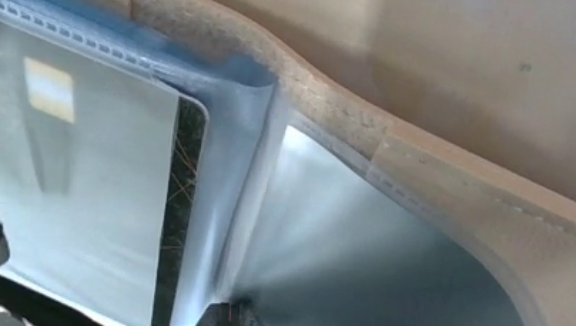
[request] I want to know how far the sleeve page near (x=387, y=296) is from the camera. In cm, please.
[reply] 11.1 cm
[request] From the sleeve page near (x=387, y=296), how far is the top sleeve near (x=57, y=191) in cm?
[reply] 6.8 cm
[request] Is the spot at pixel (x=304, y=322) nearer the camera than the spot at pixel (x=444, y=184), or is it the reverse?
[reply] The spot at pixel (x=444, y=184)
